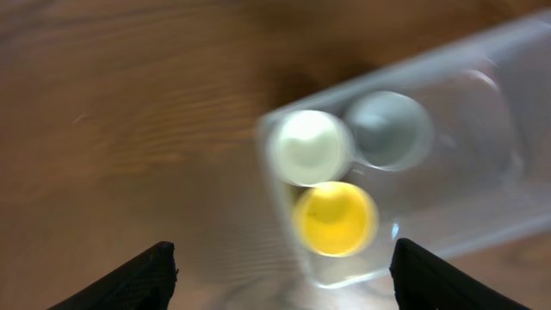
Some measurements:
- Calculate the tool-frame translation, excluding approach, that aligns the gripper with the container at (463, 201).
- 241mm right, 139mm down.
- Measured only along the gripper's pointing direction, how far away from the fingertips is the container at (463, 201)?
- Around 227mm.
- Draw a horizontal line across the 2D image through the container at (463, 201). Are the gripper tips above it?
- No.
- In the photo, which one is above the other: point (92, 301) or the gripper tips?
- The gripper tips.
